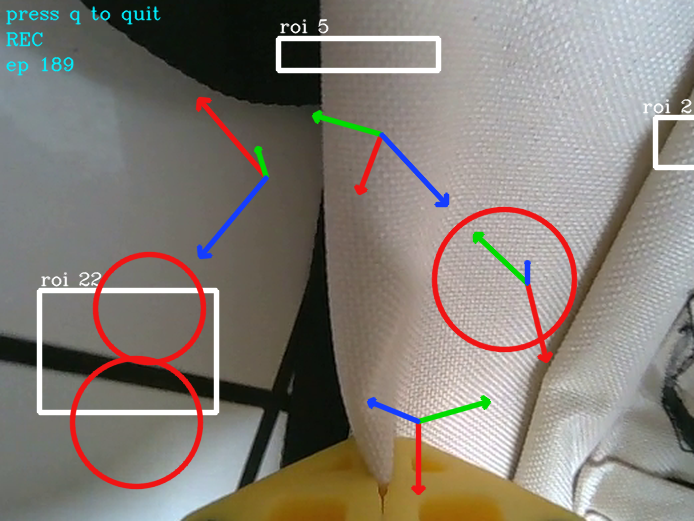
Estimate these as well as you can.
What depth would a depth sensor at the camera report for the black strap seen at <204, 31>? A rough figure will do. 78 mm
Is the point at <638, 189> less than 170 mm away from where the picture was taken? Yes
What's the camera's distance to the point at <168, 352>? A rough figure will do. 93 mm
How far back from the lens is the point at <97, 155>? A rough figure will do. 83 mm
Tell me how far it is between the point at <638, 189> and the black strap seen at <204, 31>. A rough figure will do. 75 mm
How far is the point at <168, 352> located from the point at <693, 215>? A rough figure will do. 94 mm
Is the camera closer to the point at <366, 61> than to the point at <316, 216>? Yes
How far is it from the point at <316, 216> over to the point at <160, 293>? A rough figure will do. 34 mm
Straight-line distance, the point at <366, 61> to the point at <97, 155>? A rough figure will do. 46 mm
